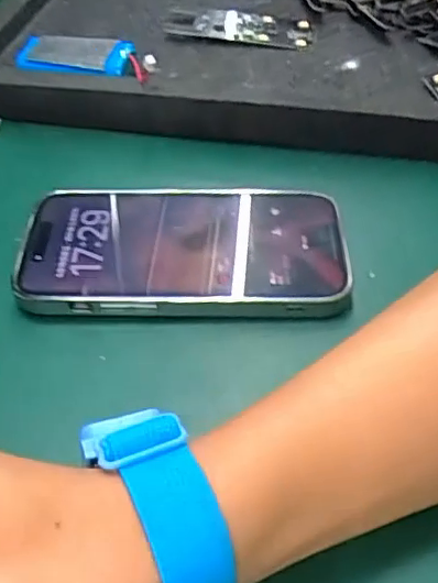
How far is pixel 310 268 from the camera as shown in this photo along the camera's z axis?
0.289 m

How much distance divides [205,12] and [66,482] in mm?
380

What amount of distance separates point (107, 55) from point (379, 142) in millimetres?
170

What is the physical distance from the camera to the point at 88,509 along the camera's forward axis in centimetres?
15.6

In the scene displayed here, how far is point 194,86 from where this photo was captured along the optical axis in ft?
1.195

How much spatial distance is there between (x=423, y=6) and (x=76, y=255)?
0.296 m

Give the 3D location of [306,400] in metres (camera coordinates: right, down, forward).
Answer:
(0.025, 0.032, 0.187)

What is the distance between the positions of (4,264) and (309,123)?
17.9 centimetres

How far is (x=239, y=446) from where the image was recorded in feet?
0.585

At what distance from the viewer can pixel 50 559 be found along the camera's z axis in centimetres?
14.2

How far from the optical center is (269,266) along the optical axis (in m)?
0.289

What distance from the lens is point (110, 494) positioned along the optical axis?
16.4 centimetres

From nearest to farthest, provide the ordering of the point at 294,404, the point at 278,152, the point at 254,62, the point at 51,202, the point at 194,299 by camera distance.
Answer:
the point at 294,404 < the point at 194,299 < the point at 51,202 < the point at 278,152 < the point at 254,62

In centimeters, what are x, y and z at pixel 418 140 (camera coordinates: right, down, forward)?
(10.8, -8.2, 34.9)

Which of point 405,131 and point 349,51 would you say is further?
point 349,51

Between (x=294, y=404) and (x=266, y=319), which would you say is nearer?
(x=294, y=404)

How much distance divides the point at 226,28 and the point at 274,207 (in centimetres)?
18.6

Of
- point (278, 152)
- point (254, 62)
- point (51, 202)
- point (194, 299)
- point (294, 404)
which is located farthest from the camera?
point (254, 62)

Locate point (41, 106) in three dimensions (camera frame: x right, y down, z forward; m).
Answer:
(-0.106, -0.110, 0.382)

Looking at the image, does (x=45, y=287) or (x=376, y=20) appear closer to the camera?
(x=45, y=287)

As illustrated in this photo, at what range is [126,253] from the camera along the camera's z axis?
0.962 ft

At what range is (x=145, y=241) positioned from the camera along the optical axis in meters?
0.297

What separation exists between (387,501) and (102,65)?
11.98 inches
